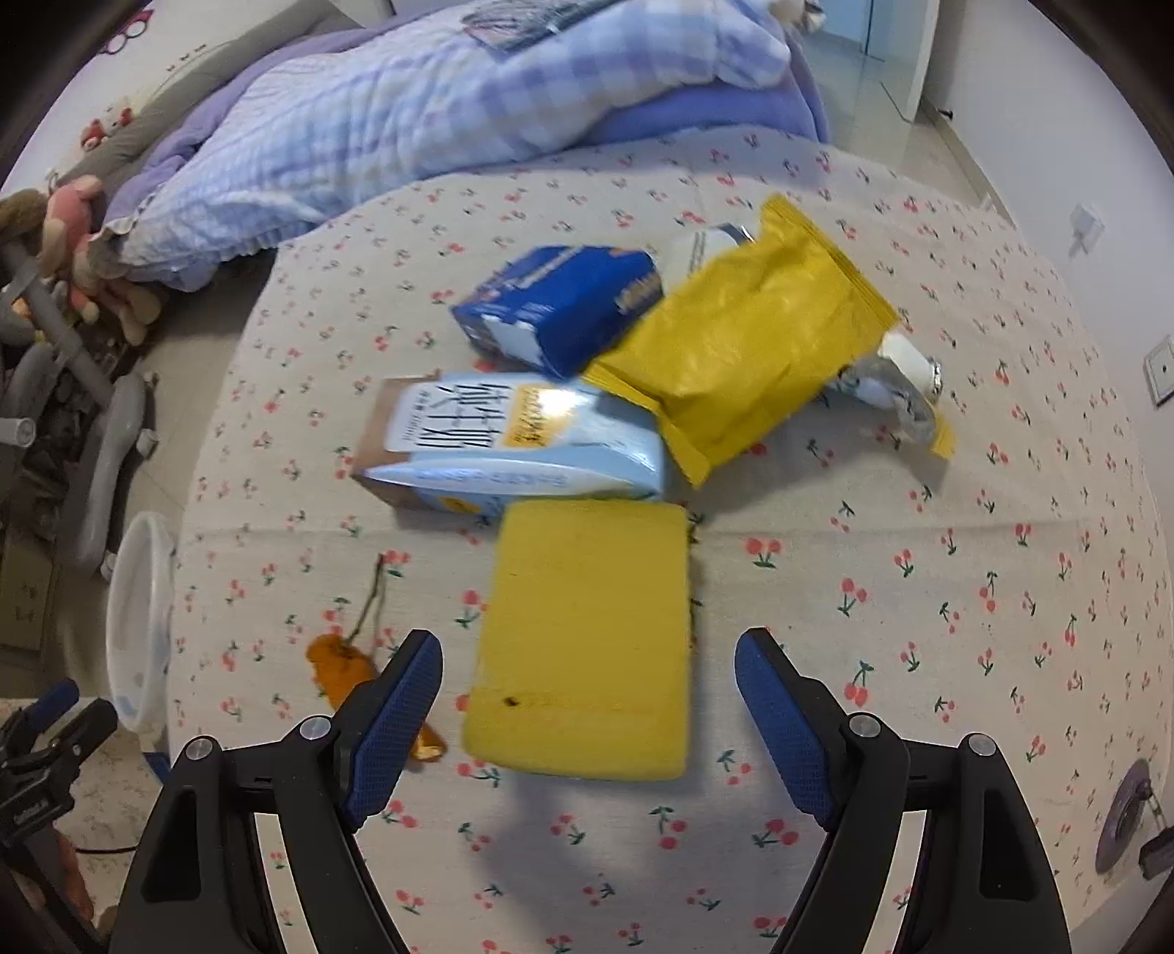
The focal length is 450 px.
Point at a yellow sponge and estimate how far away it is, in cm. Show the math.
Position in the image: (588, 639)
Edges: (481, 629), (692, 646)
Size in the image = √((692 - 481)² + (646 - 629)²) = 212 px
Real size ≈ 6.4 cm
Depth = focal length × real size / size in the image = 450 × 6.4 / 212 = 13.6 cm
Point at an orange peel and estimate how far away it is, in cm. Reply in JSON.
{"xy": [338, 665], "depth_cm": 15.3}
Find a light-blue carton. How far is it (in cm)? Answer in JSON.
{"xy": [514, 441], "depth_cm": 15.6}
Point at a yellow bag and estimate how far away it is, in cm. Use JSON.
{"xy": [749, 346], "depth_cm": 13.9}
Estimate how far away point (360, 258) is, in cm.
26.7
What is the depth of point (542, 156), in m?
0.28
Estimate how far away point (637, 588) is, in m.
0.13
